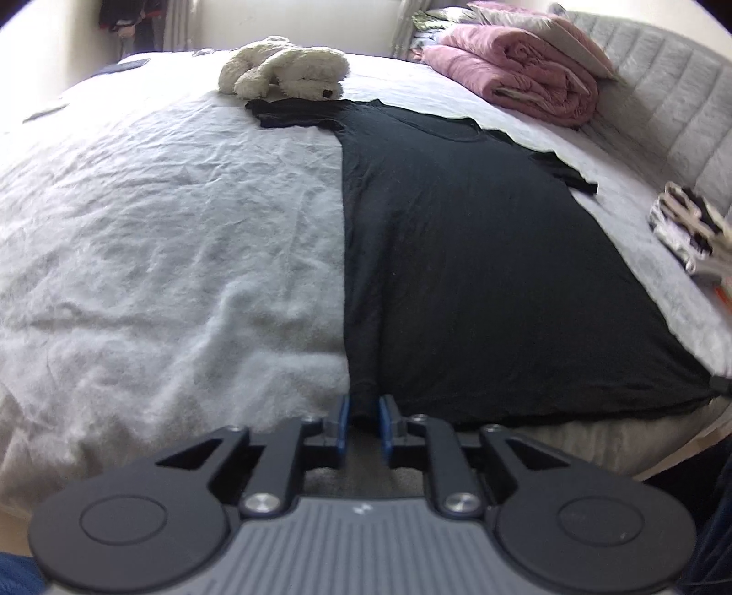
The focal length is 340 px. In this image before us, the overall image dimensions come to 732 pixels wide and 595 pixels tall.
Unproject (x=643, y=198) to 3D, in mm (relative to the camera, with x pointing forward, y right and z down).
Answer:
(616, 725, -323)

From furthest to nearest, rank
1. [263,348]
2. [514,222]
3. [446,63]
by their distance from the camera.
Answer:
[446,63] > [514,222] > [263,348]

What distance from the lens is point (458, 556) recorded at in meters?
0.05

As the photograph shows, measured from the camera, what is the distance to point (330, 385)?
0.568 feet

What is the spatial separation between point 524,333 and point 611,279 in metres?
0.19

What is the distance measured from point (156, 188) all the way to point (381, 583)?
34.5 cm

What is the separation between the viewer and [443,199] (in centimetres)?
32.2

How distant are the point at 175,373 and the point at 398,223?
20.7 cm

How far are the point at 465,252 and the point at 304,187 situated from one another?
15.6cm

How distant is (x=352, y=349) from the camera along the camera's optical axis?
0.622ft

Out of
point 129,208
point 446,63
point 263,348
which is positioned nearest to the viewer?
point 263,348

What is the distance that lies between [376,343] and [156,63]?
4.906 ft

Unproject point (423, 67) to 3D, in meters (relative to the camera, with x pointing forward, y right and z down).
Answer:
(1.182, 0.272, -1.120)

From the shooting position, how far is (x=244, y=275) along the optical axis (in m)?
0.21

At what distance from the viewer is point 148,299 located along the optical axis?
0.610ft

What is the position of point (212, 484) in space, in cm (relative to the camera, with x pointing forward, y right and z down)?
(6.7, -3.4, 3.7)

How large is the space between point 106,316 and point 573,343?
1.062ft

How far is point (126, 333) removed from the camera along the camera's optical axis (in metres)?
0.17

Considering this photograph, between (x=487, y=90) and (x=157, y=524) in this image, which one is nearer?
(x=157, y=524)

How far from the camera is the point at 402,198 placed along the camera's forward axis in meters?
0.31

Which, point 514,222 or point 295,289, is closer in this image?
point 295,289

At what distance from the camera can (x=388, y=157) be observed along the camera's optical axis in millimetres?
371

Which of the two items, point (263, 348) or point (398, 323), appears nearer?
point (263, 348)
